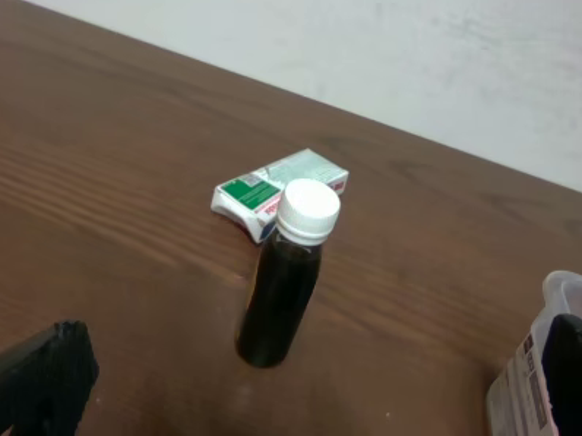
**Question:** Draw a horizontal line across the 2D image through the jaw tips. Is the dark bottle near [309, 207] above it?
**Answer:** yes

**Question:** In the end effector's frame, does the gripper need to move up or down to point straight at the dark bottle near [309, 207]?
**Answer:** down

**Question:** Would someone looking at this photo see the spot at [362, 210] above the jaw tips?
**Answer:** yes

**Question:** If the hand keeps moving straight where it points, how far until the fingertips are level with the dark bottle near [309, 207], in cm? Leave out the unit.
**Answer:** 12.9

